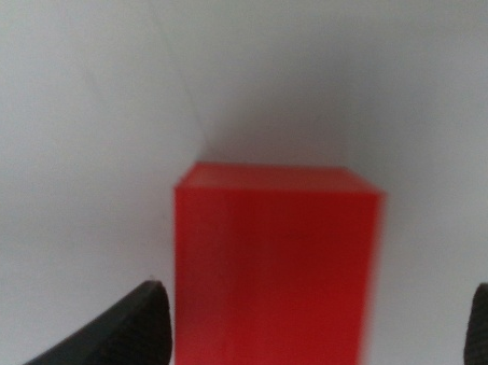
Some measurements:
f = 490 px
Find the left/right offset of the red cube at pixel (276, 274) relative to the tips of the gripper. Report lengths in centimeters. Approximately 1.0 cm left.
How far ahead of your fingertips is the red cube at pixel (276, 274), counting only the way the gripper faces in centimeters? The red cube at pixel (276, 274) is 1.4 cm ahead.
Vertically, in the tool's frame, how far is it from the tool tip's line to the red cube at pixel (276, 274) in centimeters? Offset is 0.6 cm up.
